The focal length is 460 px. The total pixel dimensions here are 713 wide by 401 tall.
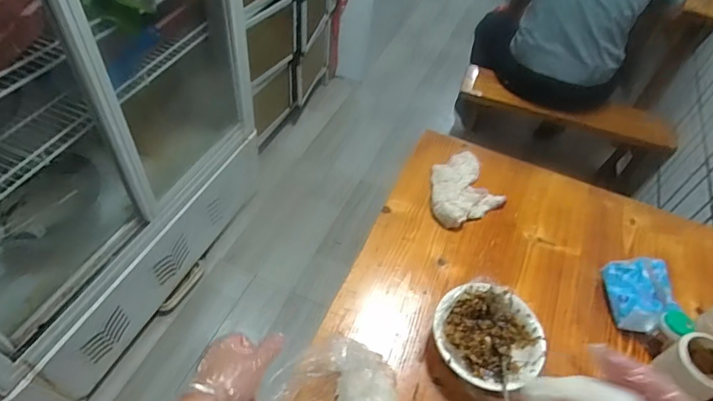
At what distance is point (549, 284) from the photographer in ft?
2.779

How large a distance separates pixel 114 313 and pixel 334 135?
1189 mm

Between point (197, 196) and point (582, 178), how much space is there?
5.384 ft

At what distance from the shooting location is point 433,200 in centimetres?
92.8

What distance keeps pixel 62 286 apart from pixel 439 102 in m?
1.728

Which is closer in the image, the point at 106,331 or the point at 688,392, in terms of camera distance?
the point at 688,392

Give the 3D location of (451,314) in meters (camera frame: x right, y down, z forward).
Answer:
(0.153, 0.185, 0.738)

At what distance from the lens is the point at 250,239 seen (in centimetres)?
164.4

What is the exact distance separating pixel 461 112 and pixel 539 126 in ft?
1.205

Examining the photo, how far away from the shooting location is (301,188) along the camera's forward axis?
72.26 inches

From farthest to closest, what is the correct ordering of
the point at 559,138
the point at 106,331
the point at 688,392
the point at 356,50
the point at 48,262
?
the point at 356,50
the point at 559,138
the point at 106,331
the point at 48,262
the point at 688,392

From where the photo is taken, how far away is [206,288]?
59.07 inches

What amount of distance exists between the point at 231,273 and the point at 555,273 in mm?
1066

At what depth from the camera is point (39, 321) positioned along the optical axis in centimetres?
101.3

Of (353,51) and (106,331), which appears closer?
(106,331)

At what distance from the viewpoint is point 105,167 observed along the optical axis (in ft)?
3.647

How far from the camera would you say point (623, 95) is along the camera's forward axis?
2.121 meters

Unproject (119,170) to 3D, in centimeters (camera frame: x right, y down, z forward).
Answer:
(-59.4, -7.5, 114.8)

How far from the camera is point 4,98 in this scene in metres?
0.813

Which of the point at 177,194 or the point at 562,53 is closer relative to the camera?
the point at 177,194

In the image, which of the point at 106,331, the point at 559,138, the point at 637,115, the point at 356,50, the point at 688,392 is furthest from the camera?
the point at 356,50

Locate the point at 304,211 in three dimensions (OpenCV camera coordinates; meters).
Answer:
(-0.200, 0.044, 1.766)

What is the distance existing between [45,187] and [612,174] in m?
1.921
